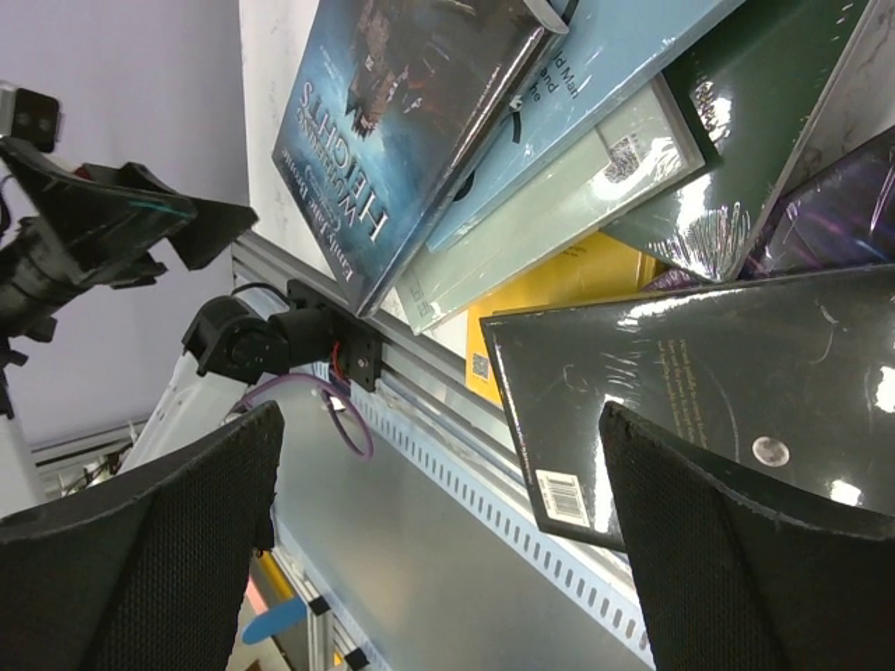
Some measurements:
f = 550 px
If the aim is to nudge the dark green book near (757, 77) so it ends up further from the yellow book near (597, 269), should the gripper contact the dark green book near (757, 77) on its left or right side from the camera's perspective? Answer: left
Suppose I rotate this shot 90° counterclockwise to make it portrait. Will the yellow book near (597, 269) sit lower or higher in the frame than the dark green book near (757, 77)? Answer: lower
